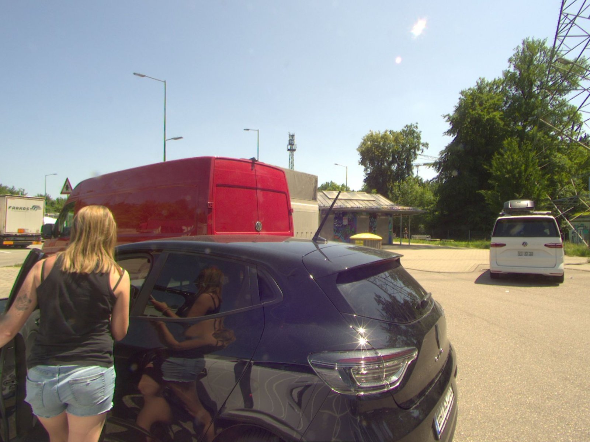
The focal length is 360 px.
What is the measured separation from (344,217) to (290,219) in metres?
23.6

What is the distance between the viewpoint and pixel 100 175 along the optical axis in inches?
285

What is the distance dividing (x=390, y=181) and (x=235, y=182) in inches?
2383

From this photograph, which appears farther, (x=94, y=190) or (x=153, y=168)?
(x=94, y=190)

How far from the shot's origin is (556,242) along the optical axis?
30.1 ft

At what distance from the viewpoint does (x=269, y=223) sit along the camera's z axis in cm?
576

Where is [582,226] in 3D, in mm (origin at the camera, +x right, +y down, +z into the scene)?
(29312, 553, 34996)

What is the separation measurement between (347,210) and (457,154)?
31772 millimetres

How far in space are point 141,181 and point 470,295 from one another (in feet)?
23.4

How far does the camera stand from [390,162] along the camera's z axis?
6295cm

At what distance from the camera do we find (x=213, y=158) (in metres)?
5.12

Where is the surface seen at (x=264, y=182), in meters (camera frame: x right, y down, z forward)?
(-0.48, -0.58, 5.76)

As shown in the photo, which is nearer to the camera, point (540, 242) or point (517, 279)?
point (540, 242)

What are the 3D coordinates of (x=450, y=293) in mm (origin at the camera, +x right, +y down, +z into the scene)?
(3667, 1643, 8294)

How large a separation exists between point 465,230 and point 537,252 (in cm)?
4504

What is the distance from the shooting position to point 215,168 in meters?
5.09

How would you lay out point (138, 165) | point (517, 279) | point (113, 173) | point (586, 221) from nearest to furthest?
1. point (138, 165)
2. point (113, 173)
3. point (517, 279)
4. point (586, 221)

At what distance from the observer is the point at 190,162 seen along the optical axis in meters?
5.34

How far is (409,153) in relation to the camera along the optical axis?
204 feet

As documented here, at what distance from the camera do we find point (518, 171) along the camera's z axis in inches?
1189

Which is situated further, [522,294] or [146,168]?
[522,294]

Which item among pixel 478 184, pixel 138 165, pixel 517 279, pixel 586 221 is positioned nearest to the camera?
pixel 138 165

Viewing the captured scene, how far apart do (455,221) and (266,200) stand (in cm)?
5282
